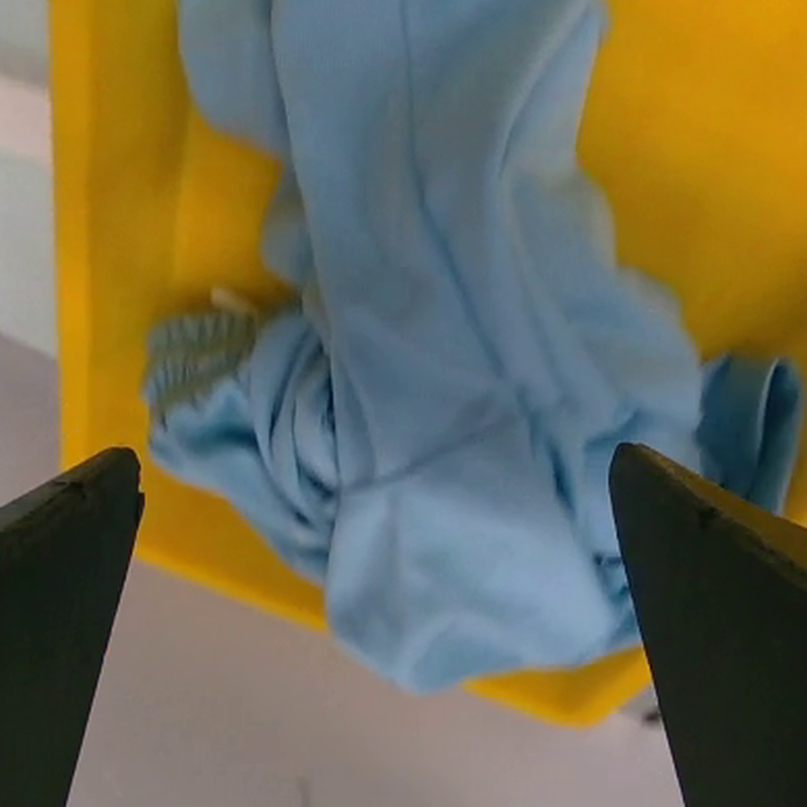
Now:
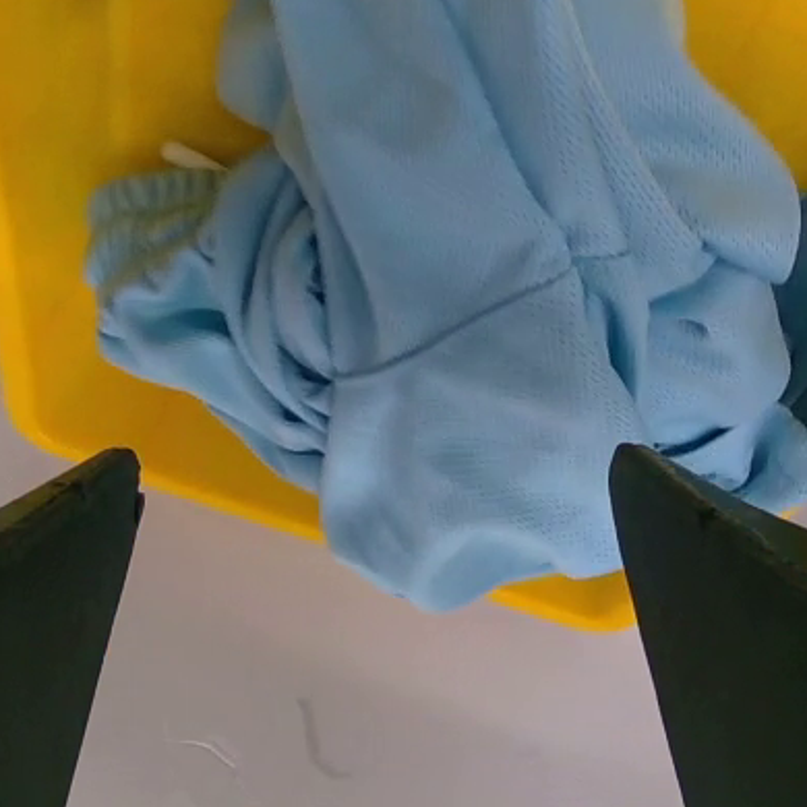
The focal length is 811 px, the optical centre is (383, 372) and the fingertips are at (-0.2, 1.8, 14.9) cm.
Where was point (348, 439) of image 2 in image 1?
[349, 540]
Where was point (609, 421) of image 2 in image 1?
[555, 535]
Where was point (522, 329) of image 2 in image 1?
[483, 460]
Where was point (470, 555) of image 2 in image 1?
[448, 643]
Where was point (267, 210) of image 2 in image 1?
[294, 355]
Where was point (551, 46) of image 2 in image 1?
[504, 257]
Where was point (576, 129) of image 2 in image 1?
[523, 314]
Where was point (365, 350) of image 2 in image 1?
[364, 470]
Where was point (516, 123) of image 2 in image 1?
[479, 307]
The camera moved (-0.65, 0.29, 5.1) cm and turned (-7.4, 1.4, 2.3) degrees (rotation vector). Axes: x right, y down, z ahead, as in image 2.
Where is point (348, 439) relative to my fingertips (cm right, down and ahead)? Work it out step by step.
Match in image 1: (349, 540)
Lens distortion: small
Without the rotation = (349, 540) rotated by (7.4, -1.4, -2.3) degrees = (334, 435)
Shift in x = 334 − 348 = -14 px
Pixels from centre = 334 − 383 = -49 px
Depth = (focal length × move right − pixels from centre × move ahead) / shift = (811 × (-0.65) − (-49) × 5.1) / (-14) = (-527.15 − (-249.9)) / (-14) = -277.25 / (-14) = 19.8 cm
Right of the camera = (x − centre x) × depth / focal length = (348 − 383) × 19.8 / 811 = -0.9 cm
Down from the camera = (y − centre y) × depth / focal length = (439 − 372) × 19.8 / 811 = 1.6 cm
Offset = (right, down, depth) − fingertips = (-0.9, 1.6, 19.8) − (-0.2, 1.8, 14.9) = (-0.7, -0.2, 4.9) cm
Is that point where the fingertips would close? no
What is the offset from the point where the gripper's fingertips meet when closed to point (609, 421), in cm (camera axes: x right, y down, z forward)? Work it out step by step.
Match in image 1: (555, 535)
Lens distortion: small
Without the rotation = (555, 535) rotated by (7.4, -1.4, -2.3) degrees = (536, 421)
Shift in x = 536 − 609 = -73 px
Pixels from centre = 536 − 383 = 153 px
Depth = (focal length × move right − pixels from centre × move ahead) / shift = (811 × (-0.65) − 153 × 5.1) / (-73) = (-527.15 − 780.3) / (-73) = -1307.45 / (-73) = 17.9 cm
Right of the camera = (x − centre x) × depth / focal length = (609 − 383) × 17.9 / 811 = 5.0 cm
Down from the camera = (y − centre y) × depth / focal length = (421 − 372) × 17.9 / 811 = 1.1 cm
Offset = (right, down, depth) − fingertips = (5.0, 1.1, 17.9) − (-0.2, 1.8, 14.9) = (5.2, -0.7, 3.0) cm
Is that point where the fingertips would close? no
